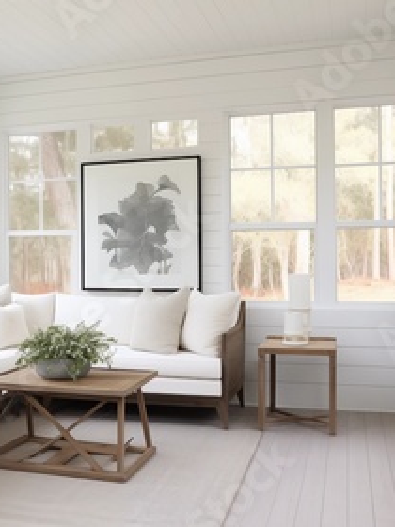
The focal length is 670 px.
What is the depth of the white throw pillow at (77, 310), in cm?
566.8
